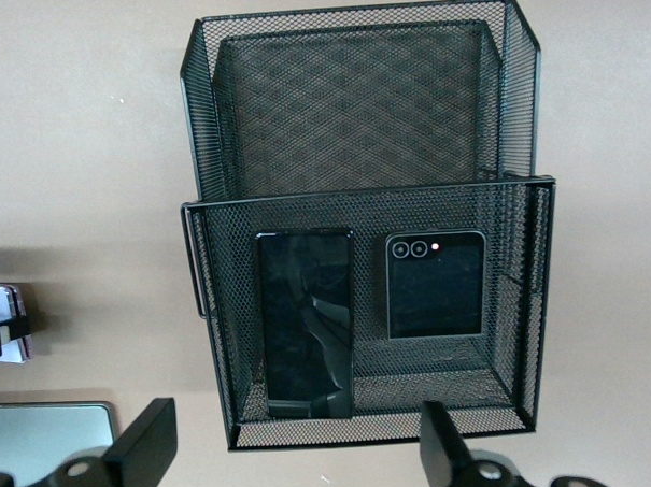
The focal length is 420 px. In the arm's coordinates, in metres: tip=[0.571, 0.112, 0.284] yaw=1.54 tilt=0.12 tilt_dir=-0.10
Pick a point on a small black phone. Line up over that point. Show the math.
Small black phone: pixel (307, 266)
Where the gripper would land: (314, 292)
Error right in the image ~ -0.006 m
Error up in the image ~ 0.021 m
Image right, in the arm's axes = (cos(yaw), sin(yaw)) = (cos(1.54), sin(1.54)) = (0.031, 1.000)
Image up, in the arm's axes = (-sin(yaw), cos(yaw)) = (-1.000, 0.031)
Move = error right * image right + error up * image up = -0.006 * (0.031, 1.000) + 0.021 * (-1.000, 0.031) = (-0.021, -0.005) m
Goal = tip + move = (0.571, 0.112) + (-0.021, -0.005) = (0.550, 0.107) m
Length of the move = sqrt((-0.021)**2 + (-0.005)**2) = 0.022 m
Lined up before moving (within 0.02 m)? 0.022 >= 0.02, so no
